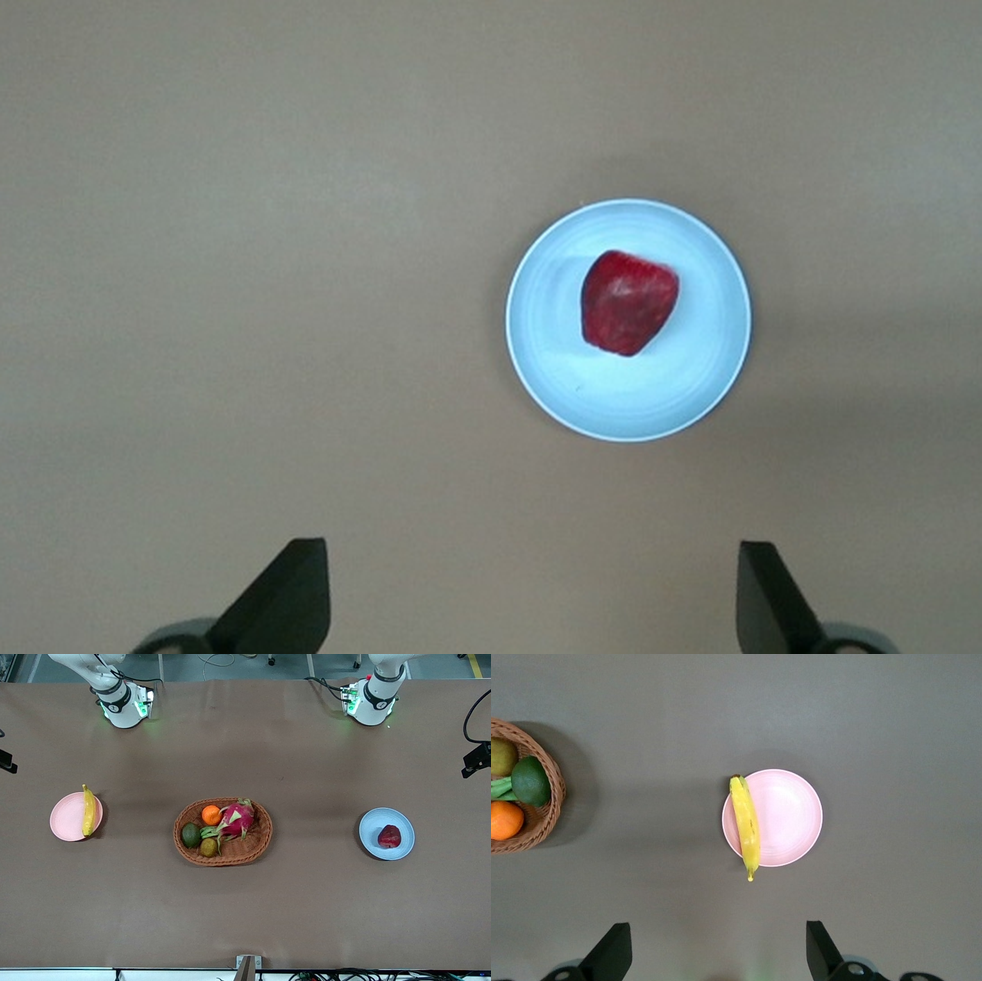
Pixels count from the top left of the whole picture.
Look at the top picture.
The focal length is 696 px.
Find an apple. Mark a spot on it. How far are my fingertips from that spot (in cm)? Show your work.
Where the fingertips would meet: at (532, 582), depth: about 16.4 cm
Apple: at (628, 301), depth: about 51.7 cm
Ahead = object depth - fingertip depth = 51.7 - 16.4 = 35.3 cm
Right of the fingertips: about 4.9 cm
Down from the fingertips: about -7.7 cm
Distance = sqrt(ahead^2 + right^2 + down^2) = sqrt(35.3^2 + 4.9^2 + (-7.7)^2) = 36.5 cm
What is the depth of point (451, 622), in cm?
62.6
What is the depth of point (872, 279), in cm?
58.2
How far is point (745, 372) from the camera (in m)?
0.59
